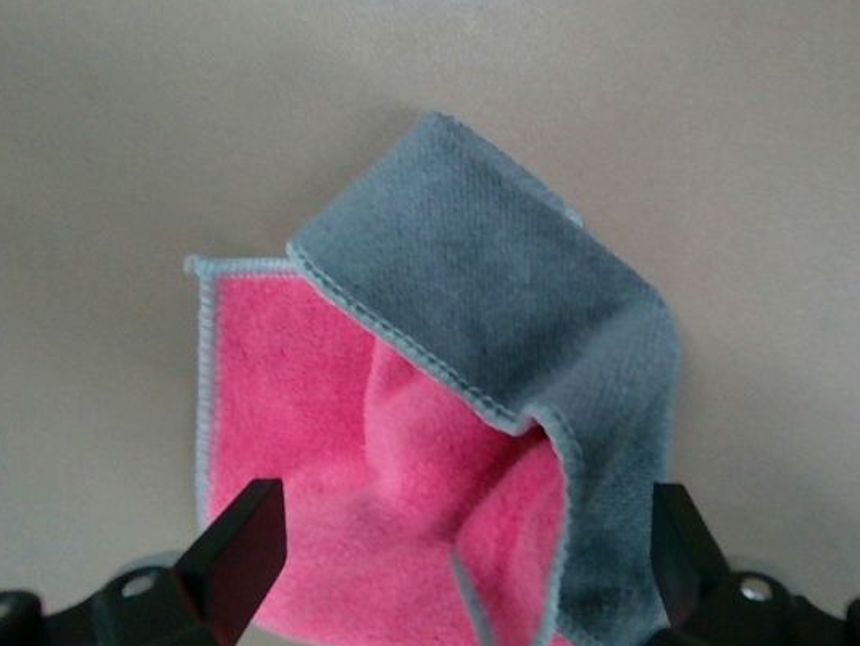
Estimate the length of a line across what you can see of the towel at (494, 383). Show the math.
Real span: about 15.7 cm
Edges: (200, 383), (673, 383)
Apparent span = 673 - 200 = 473 px
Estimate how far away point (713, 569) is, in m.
0.113
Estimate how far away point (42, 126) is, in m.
0.210
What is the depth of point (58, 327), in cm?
21.7
